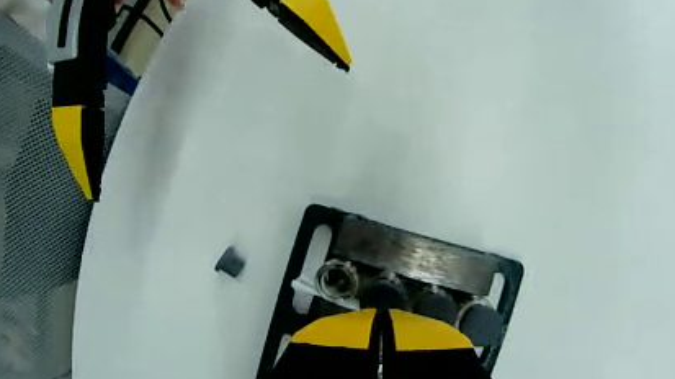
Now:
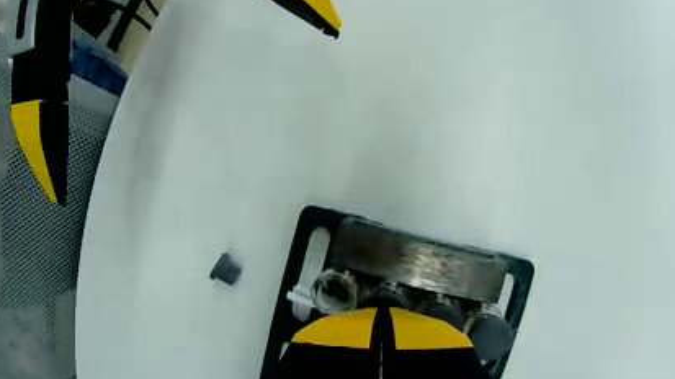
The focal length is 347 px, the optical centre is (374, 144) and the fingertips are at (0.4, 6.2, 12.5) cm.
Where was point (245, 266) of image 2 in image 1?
[249, 258]
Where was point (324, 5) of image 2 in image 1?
[338, 43]
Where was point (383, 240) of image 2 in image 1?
[382, 235]
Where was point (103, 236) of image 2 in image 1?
[110, 231]
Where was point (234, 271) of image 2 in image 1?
[238, 264]
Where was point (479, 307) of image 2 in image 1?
[471, 299]
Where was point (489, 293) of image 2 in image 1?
[481, 285]
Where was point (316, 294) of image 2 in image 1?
[318, 283]
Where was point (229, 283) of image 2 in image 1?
[233, 275]
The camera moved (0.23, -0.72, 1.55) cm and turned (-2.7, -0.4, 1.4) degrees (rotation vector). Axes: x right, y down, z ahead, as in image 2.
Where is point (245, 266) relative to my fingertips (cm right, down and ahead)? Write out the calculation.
Match in image 1: (249, 258)
Lens distortion: too large to triangulate
Estimated depth ≈ 18.9 cm
Right of the camera ≈ -7.7 cm
Down from the camera ≈ 7.3 cm
Offset = (right, down, depth) − fingertips = (-7.7, 7.3, 18.9) − (0.4, 6.2, 12.5) = (-8.1, 1.1, 6.4) cm
Would the fingertips close on that exact spot? no
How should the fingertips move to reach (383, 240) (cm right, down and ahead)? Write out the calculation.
Match in image 1: (382, 235)
Lens distortion: small
Corrected for the turn = (382, 235) rotated by (2.7, 0.4, -1.4) degrees = (386, 217)
Shift in y = 217 − 240 = -23 px
Pixels from centre = 217 − 144 = 73 px
Depth = (focal length × move down − pixels from centre × move ahead) ÷ shift = (347 × (-0.72) − 73 × 1.55) ÷ (-23) = (-249.84 − 113.15) ÷ (-23) = -362.99 ÷ (-23) = 15.8 cm
Right of the camera = (x − centre x) × depth ÷ focal length = (383 − 374) × 15.8 ÷ 347 = 0.4 cm
Down from the camera = (y − centre y) × depth ÷ focal length = (240 − 144) × 15.8 ÷ 347 = 4.4 cm
Offset = (right, down, depth) − fingertips = (0.4, 4.4, 15.8) − (0.4, 6.2, 12.5) = (0.0, -1.8, 3.3) cm
Would the fingertips close on that exact spot? no
